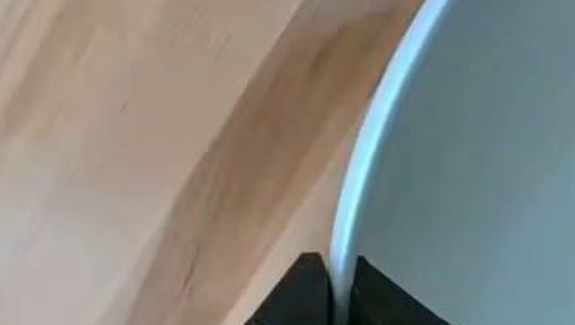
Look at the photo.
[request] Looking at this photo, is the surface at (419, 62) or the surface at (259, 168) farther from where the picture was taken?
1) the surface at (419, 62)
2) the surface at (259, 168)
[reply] 2) the surface at (259, 168)
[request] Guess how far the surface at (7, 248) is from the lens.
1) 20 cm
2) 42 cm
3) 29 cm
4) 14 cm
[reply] 1) 20 cm
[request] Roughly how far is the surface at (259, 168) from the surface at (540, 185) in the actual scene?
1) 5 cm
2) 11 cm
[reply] 2) 11 cm
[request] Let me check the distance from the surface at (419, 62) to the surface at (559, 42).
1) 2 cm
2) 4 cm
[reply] 2) 4 cm
